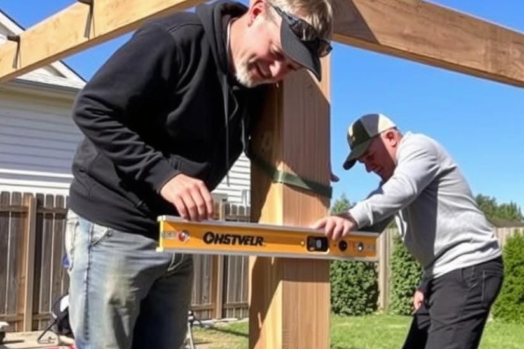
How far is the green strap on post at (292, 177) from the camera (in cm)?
275.4
